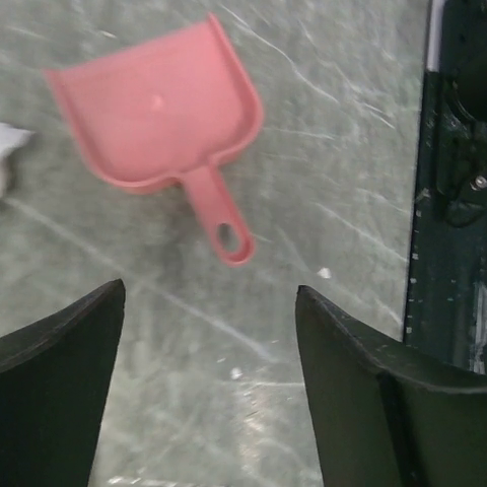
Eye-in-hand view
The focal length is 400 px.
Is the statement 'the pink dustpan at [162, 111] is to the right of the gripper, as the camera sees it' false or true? false
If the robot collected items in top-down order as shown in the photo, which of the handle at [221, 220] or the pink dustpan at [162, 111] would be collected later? the handle
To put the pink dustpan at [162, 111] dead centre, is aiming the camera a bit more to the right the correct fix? no
